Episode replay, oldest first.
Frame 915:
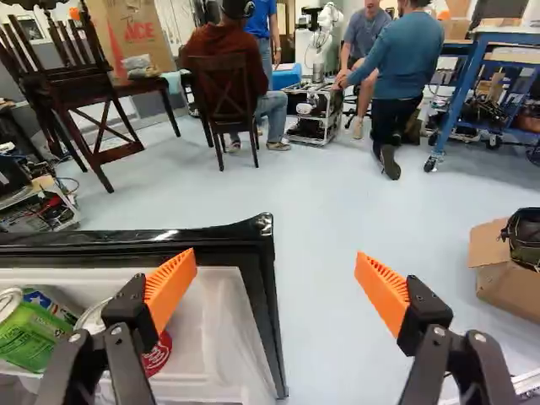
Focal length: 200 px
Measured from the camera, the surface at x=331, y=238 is 1.23 metres away.
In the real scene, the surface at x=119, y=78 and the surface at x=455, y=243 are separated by 2.91 metres, point to point.
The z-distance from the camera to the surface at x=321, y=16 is 1.77 metres.
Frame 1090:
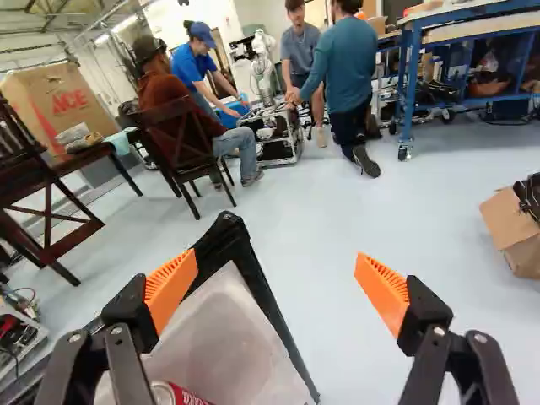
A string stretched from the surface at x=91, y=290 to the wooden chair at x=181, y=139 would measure 1.23 metres.
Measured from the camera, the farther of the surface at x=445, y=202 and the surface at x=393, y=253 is the surface at x=445, y=202.
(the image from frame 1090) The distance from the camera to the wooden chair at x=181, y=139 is 1.44 metres.
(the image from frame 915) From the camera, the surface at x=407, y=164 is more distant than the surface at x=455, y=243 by 0.72 metres.
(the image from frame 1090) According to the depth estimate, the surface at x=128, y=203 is 2.46 metres from the camera.
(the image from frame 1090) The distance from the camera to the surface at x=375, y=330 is 0.81 metres.
